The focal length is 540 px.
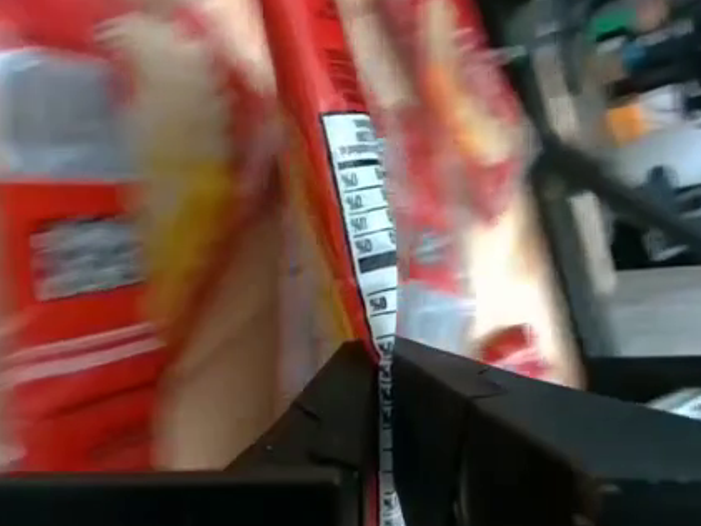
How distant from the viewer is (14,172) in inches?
5.93

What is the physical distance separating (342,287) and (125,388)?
10.7 cm

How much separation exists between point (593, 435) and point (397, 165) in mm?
264

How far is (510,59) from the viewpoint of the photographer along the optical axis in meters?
0.437

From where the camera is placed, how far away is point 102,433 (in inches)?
6.22

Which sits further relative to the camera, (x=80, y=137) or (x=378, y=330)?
(x=80, y=137)

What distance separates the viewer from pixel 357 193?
9.7 cm

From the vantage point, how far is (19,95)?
15.5 cm

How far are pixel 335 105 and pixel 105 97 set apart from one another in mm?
114

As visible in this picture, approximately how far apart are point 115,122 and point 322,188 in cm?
11.6

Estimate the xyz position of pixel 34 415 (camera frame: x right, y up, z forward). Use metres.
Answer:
(-0.088, -0.042, 0.143)

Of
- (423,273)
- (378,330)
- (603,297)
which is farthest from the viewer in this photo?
(603,297)

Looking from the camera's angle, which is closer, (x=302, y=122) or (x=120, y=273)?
(x=302, y=122)

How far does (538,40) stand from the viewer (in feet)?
1.405

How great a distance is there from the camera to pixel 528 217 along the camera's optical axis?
498 mm

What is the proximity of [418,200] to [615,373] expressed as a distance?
14.35 inches

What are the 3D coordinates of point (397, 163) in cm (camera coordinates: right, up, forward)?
(2.6, 5.6, 30.9)

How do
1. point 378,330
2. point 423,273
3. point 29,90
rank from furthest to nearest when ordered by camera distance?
point 423,273 > point 29,90 > point 378,330

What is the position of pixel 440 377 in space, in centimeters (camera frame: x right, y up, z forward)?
(1.2, -1.6, 7.5)

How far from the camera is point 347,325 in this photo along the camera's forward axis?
0.096 meters

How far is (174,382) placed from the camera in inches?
7.11

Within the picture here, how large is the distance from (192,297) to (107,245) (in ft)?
0.117
